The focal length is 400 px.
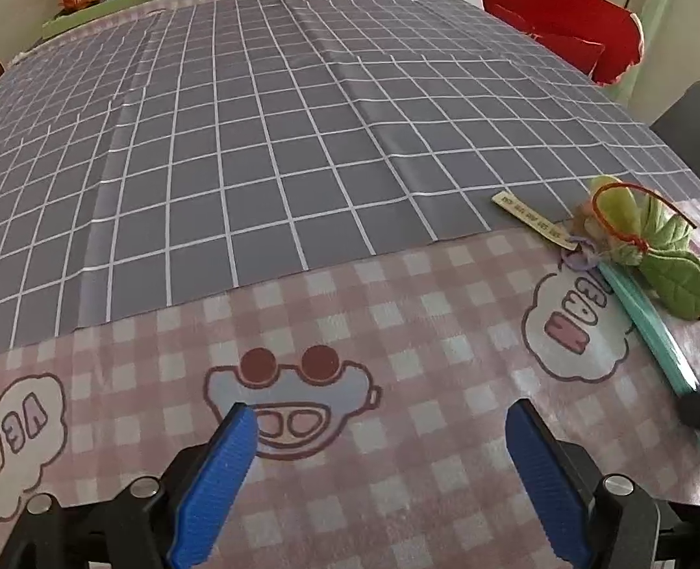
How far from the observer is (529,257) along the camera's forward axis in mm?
200

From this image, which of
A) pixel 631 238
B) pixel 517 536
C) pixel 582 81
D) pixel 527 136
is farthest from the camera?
pixel 582 81

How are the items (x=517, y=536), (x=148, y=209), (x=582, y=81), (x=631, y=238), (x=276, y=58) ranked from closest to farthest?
(x=517, y=536), (x=631, y=238), (x=148, y=209), (x=276, y=58), (x=582, y=81)

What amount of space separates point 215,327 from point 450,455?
11.1cm

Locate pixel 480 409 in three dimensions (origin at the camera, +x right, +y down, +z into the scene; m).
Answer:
(0.053, 0.051, 0.151)

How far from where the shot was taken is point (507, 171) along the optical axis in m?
0.246

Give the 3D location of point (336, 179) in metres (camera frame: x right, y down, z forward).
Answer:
(-0.009, -0.061, 0.230)

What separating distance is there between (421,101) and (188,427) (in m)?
0.280

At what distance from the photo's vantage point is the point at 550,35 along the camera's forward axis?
0.692 m

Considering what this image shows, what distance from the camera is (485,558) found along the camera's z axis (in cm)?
11.5

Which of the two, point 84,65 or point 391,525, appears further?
point 84,65

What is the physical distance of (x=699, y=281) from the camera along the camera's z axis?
176mm

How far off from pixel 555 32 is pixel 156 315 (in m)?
0.972

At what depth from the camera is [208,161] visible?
0.785 ft

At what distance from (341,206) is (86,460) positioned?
0.179 meters

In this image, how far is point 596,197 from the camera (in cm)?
20.2

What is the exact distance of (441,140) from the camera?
261 mm

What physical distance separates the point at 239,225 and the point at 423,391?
125mm

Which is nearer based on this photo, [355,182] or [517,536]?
[517,536]

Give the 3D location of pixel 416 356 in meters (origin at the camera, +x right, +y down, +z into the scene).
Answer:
(0.028, 0.030, 0.164)

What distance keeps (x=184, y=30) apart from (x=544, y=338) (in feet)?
1.764

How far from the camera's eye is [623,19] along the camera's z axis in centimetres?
55.8

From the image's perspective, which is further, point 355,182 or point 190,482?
point 355,182
